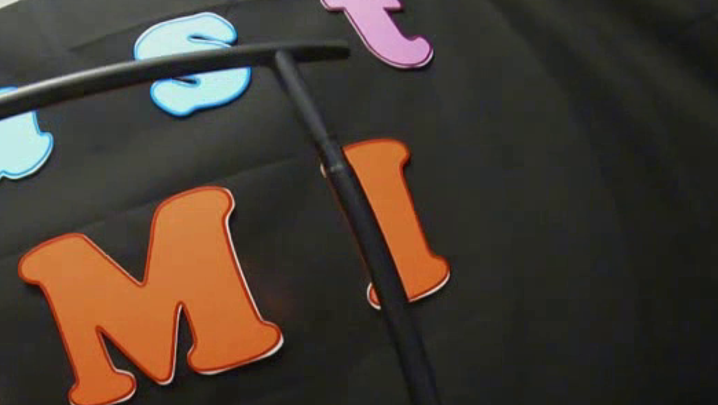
- the spot at x=175, y=138 z distance from camera (meters): 0.760
- depth order the spot at x=18, y=95 vs the spot at x=161, y=247 - farther: spot at x=161, y=247
- the spot at x=6, y=389 depth (from camera) (meters): 0.507
- the spot at x=167, y=105 → the spot at x=18, y=95 length (meters): 0.607
- estimated depth of the spot at x=465, y=316 (meters): 0.842
- the spot at x=167, y=105 camera distance (meters): 0.781
- the spot at x=534, y=397 observed depth (meters): 0.843
